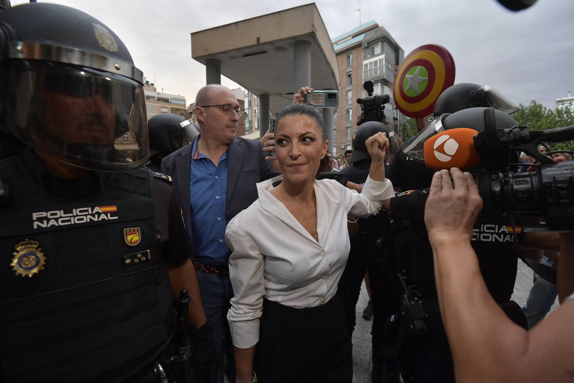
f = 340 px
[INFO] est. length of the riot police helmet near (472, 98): 32 cm
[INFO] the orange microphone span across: 8 cm
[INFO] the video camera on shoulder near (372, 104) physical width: 23 cm
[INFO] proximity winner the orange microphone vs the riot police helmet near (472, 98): the orange microphone
